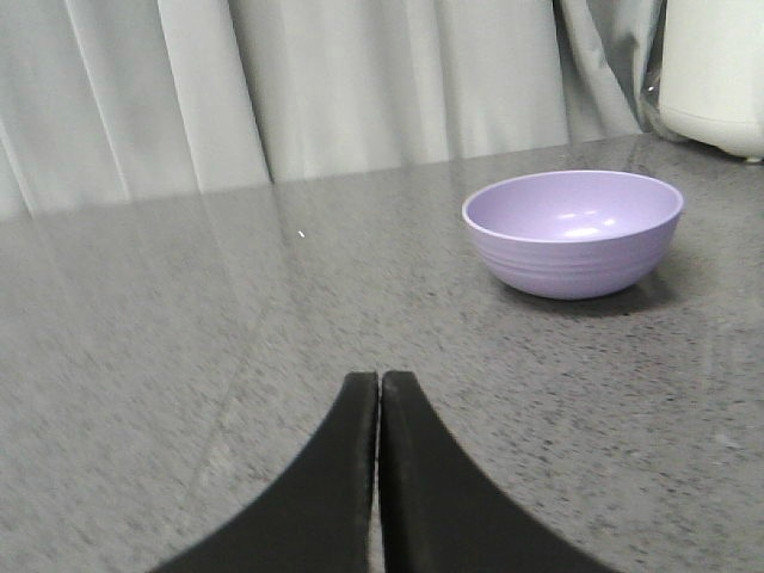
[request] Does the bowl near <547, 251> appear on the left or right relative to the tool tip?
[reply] right
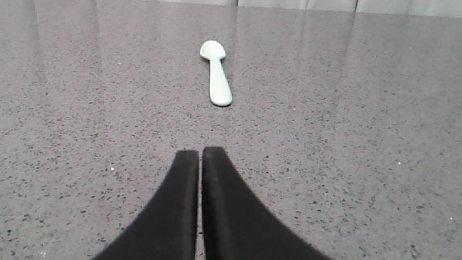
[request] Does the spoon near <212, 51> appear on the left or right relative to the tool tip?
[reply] right
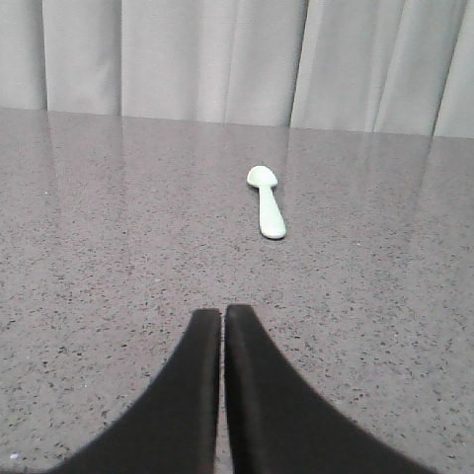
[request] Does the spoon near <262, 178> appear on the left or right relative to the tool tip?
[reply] right
